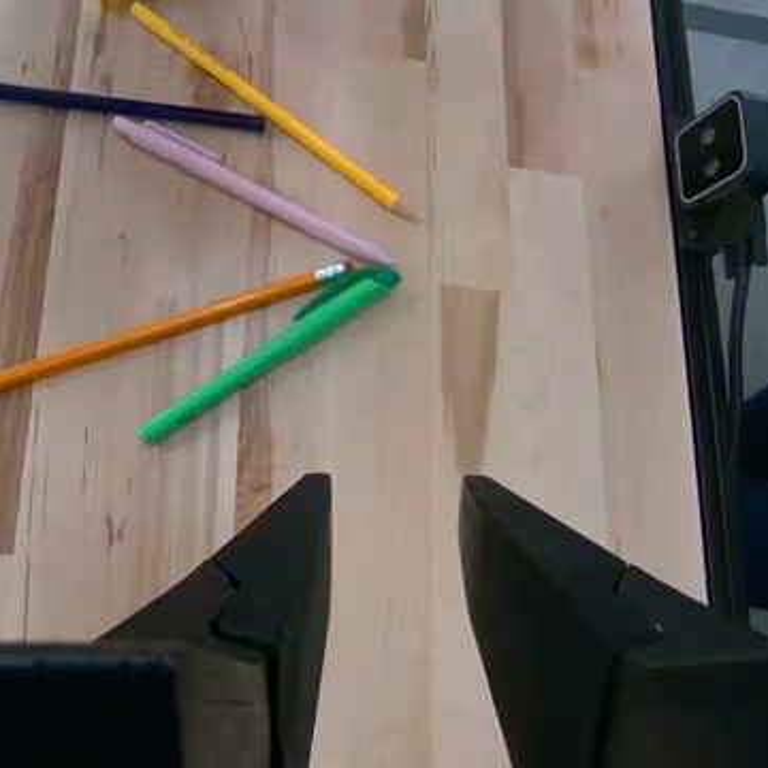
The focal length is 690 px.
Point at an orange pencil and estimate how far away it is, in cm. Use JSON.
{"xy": [5, 380], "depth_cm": 29.2}
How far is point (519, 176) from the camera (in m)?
0.37
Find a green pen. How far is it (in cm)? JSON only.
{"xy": [350, 295], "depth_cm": 32.3}
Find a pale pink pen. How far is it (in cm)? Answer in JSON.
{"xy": [152, 137], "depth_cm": 32.9}
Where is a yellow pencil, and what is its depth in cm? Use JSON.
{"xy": [180, 45], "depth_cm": 34.2}
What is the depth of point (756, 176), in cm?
33.3
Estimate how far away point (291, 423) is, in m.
0.32
